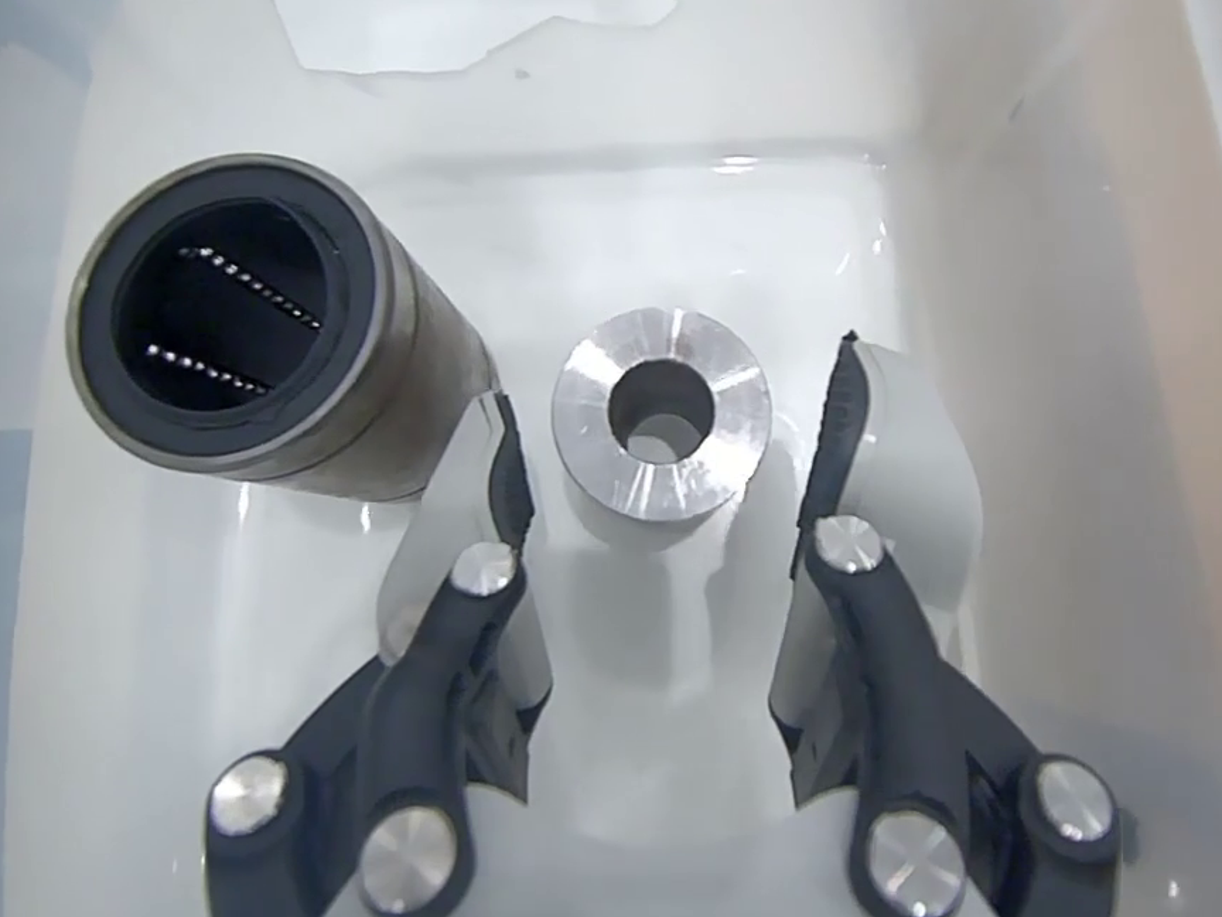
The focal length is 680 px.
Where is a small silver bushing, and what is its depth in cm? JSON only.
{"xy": [597, 398], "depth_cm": 11.9}
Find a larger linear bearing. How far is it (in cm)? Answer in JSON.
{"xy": [376, 353], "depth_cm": 10.1}
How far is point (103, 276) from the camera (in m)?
0.103
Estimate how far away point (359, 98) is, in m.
0.157
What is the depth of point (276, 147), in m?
0.175
